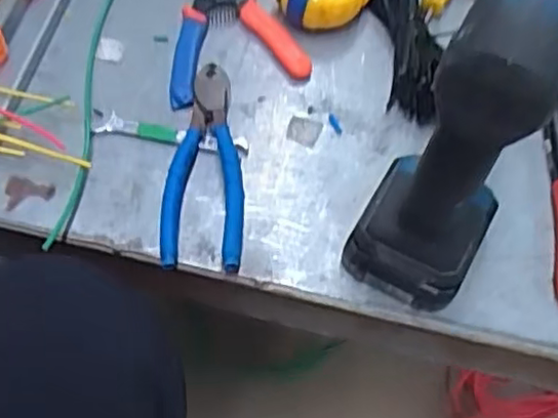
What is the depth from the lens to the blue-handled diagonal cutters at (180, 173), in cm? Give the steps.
Edges: (210, 62), (233, 274)
Physical span parallel to the image plane: about 14.9 cm
Span in the image = sqrt((233 - 210)^2 + (274 - 62)^2) = 213 px
Focal length: about 660 px
Distance = focal length * physical span / span in the image = 660 * 14.9 / 213 = 46.2 cm
